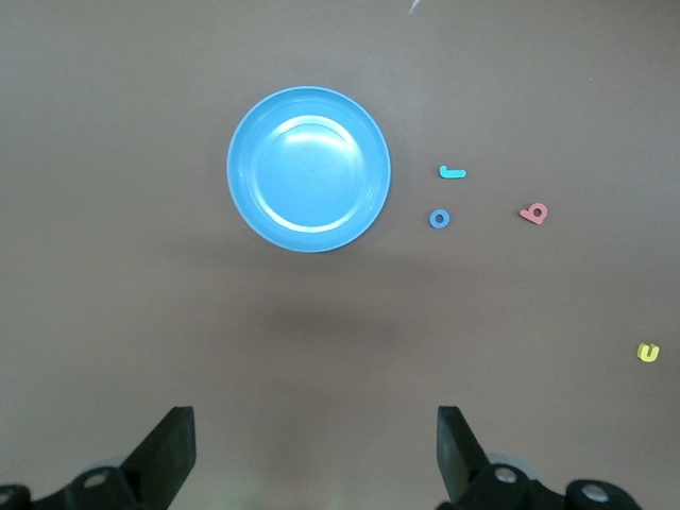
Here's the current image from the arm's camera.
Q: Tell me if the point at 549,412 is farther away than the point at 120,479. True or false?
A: True
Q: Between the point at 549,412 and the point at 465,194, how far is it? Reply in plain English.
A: Looks like 13.6 inches.
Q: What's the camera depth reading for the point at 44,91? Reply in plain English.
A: Estimated at 19.6 inches.
